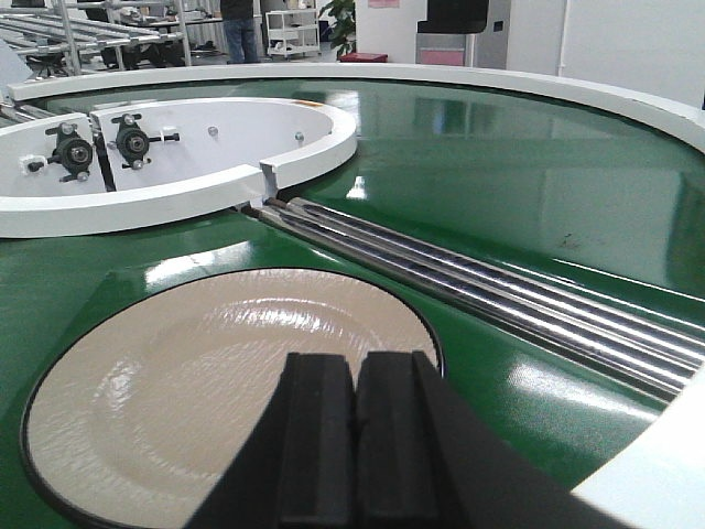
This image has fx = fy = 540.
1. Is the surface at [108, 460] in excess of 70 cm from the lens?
No.
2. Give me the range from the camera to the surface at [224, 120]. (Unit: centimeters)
Around 108.5 cm.
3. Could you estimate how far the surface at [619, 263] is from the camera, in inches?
Around 19.4 in.
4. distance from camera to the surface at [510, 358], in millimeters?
Around 376 mm.
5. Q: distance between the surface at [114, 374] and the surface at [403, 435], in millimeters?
Around 288 mm.
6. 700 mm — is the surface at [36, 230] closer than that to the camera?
Yes.
